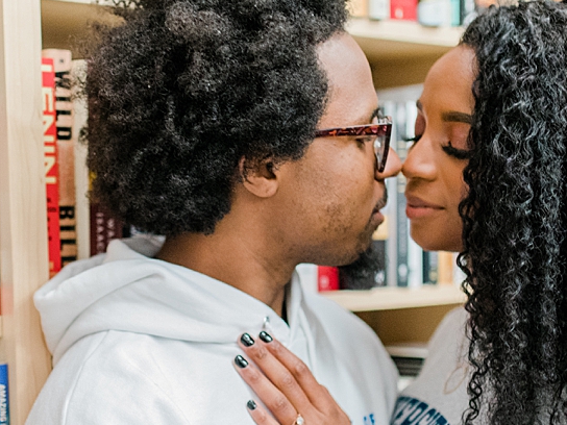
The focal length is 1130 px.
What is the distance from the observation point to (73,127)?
127 cm

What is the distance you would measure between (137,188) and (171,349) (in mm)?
178

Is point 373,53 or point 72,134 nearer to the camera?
point 72,134

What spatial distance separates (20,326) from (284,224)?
304 millimetres

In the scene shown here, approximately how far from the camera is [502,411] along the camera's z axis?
1.12 m

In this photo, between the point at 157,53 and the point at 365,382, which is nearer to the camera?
the point at 157,53

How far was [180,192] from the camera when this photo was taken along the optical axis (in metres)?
1.18

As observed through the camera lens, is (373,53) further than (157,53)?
Yes

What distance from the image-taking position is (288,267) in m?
1.27

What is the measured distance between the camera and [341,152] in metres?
1.24

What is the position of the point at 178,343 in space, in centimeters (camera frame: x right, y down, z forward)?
(-11, 13, 115)

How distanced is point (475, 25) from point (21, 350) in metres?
0.59

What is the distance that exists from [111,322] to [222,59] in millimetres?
288

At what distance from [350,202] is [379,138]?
83 mm

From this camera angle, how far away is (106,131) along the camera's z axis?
1187 millimetres

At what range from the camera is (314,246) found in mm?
1248

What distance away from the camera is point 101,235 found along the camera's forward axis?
4.24ft

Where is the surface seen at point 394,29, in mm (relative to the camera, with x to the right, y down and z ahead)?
(140, -232, 1489)

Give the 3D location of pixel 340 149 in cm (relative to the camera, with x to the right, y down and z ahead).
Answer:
(6, -7, 124)

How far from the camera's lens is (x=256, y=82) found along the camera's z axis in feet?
3.85

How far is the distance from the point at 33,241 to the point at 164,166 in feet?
0.51
